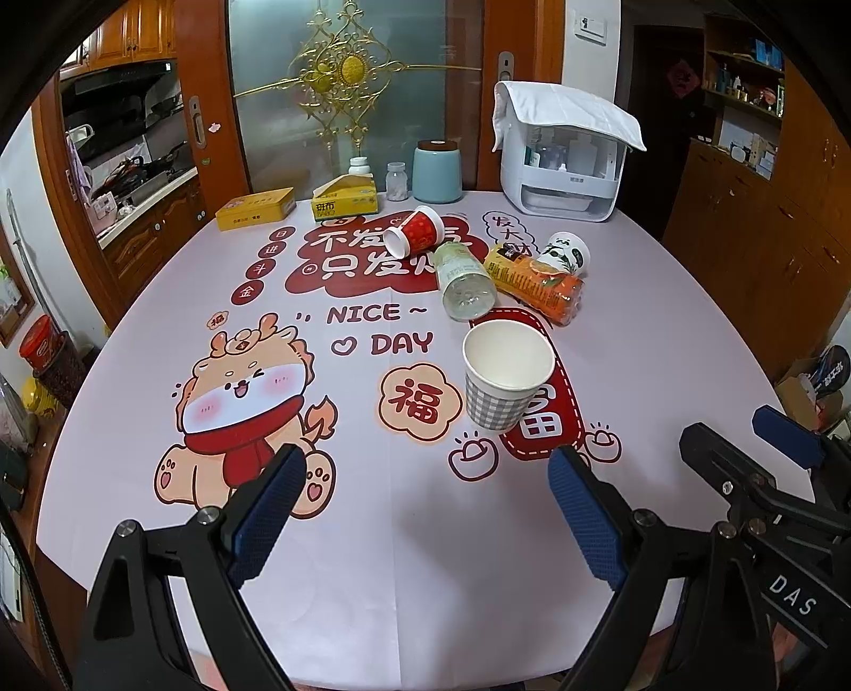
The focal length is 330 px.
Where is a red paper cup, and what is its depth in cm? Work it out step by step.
Location: (420, 231)
Opposite edges: (385, 245), (441, 219)
Apparent span = √((441 - 385)² + (245 - 219)²) = 62 px
Actual span ≈ 9.6 cm
Depth = focal length × actual span / apparent span = 330 × 9.6 / 62 = 51.1 cm
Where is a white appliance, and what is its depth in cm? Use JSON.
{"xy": [562, 140], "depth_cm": 51.8}
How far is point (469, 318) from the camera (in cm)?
39.4
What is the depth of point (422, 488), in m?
0.258
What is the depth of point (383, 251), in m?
0.517
